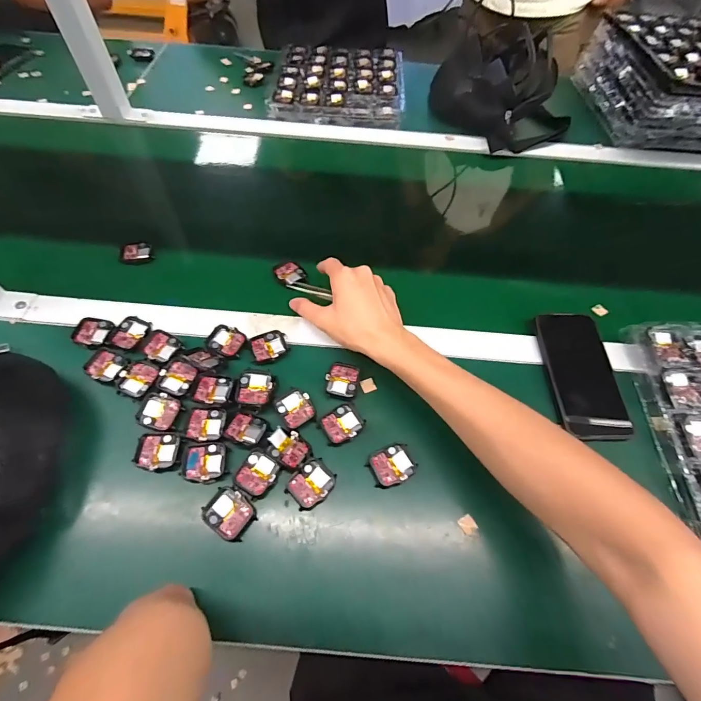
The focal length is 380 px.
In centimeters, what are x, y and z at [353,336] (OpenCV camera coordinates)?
(0.3, -1.5, 41.5)

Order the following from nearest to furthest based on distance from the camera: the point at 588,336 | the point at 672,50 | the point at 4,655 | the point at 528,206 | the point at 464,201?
the point at 588,336 < the point at 672,50 < the point at 4,655 < the point at 528,206 < the point at 464,201

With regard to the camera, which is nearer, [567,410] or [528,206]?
[567,410]

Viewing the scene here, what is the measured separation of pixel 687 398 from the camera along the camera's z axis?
0.42 meters

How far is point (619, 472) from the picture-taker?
28.5 centimetres

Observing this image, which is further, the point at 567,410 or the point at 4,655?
the point at 4,655

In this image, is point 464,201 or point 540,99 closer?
point 540,99

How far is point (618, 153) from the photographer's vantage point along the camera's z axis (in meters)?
0.72

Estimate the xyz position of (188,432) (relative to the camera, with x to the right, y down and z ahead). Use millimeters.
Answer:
(-174, 87, 400)

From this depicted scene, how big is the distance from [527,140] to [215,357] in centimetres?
72.3

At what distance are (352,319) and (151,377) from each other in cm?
23.9

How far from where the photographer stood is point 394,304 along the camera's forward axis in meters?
0.45

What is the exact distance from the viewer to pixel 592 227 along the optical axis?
106.9 centimetres

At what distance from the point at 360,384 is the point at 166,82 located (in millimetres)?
781

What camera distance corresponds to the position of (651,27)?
71.1cm

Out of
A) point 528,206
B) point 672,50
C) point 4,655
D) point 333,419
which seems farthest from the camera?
point 528,206

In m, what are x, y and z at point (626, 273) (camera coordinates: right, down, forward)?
(0.748, -0.209, 1.038)

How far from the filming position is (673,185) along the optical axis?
2.686ft

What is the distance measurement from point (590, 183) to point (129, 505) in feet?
4.05

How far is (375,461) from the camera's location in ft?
1.29

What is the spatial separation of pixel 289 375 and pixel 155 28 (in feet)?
8.68

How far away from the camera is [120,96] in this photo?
0.66 m

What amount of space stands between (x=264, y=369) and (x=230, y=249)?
2.164 feet
